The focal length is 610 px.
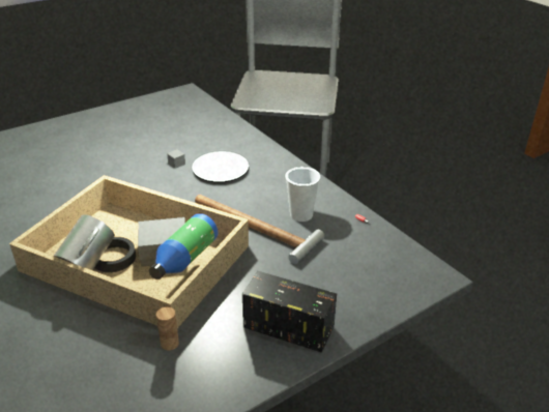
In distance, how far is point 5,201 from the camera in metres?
1.54

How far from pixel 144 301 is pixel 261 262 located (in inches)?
11.44

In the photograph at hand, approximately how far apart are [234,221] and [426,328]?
1096 mm

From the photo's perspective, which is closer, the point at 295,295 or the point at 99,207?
the point at 295,295

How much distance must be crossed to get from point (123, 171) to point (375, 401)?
1.04m

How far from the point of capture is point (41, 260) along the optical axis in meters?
1.26

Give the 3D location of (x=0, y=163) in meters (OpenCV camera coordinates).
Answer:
(-0.749, -0.117, 1.694)

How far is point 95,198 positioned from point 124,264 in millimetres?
242

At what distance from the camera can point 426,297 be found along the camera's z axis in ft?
4.13

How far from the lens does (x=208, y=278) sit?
4.119ft

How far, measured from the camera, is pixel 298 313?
1.10 meters

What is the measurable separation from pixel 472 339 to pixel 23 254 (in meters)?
1.53

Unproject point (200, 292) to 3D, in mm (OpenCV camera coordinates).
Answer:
(-150, 175, 1237)

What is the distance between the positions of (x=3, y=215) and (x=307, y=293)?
2.658ft

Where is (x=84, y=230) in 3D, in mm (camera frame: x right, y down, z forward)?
(-390, 50, 1263)

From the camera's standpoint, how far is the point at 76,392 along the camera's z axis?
1.06 meters

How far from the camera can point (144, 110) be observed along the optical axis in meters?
1.97

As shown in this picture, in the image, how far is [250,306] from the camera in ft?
3.76

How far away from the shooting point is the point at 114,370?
3.621 ft

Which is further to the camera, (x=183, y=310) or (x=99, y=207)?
(x=99, y=207)
